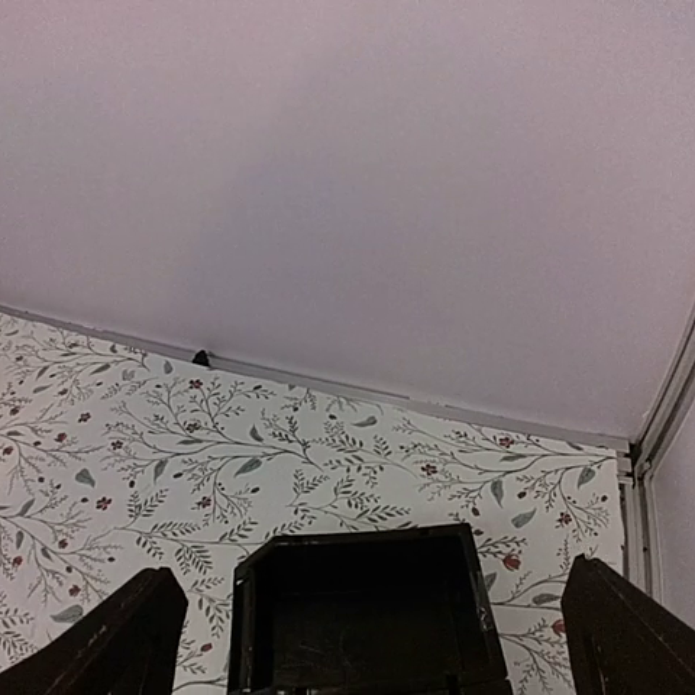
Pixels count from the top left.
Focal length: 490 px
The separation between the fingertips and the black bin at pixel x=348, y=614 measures 0.30 meters.
